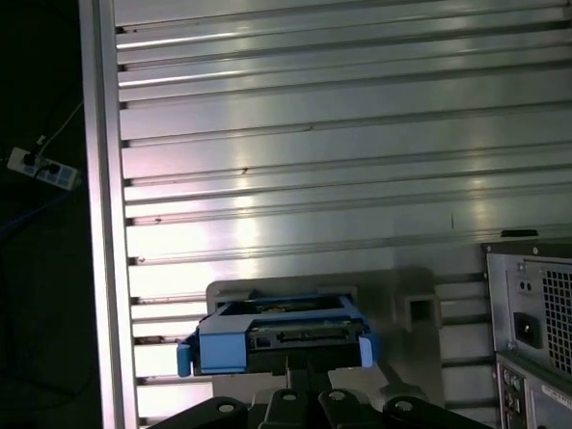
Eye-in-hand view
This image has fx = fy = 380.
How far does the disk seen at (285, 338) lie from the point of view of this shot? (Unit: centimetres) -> 21.8 cm
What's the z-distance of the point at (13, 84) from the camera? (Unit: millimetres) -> 1253 mm
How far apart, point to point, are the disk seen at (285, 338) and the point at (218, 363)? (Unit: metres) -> 0.040 m
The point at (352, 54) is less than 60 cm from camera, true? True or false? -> true
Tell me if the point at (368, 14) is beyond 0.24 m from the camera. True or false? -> true
